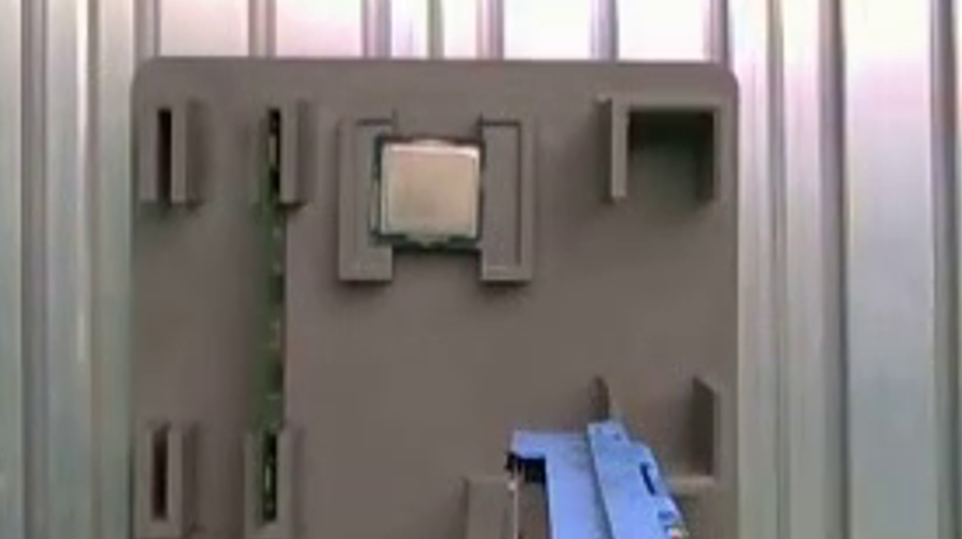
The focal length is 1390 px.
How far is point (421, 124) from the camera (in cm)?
46.7
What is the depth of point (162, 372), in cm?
46.7
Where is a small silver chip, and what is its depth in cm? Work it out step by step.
Pixel: (428, 176)
Edges: (379, 192), (481, 192)
Span in the image = 481 − 379 = 102 px
Real span ≈ 3.4 cm
Distance from the camera = focal length × real span / span in the image = 1390 × 3.4 / 102 = 46.3 cm
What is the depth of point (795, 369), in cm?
48.1
